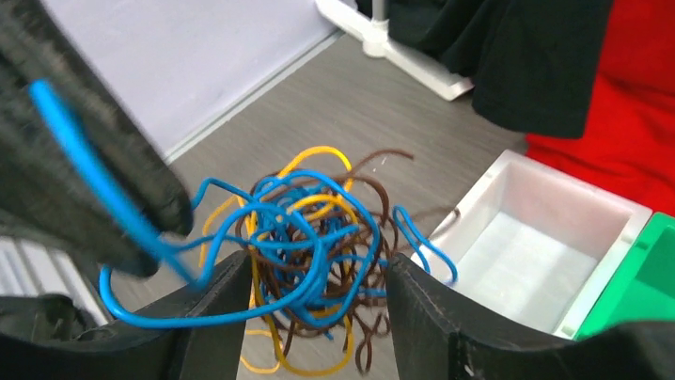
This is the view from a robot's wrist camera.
Were the white bin at column 538, row 240 exchanged with an item placed at the very middle of the picture, in which direction, right or left, would the item be carried?
Answer:
Right.
Which way should the camera turn, left or right, for the green bin at column 667, row 284 to leave the frame before whatever is at the centre of the current view does?
Answer:
Left.
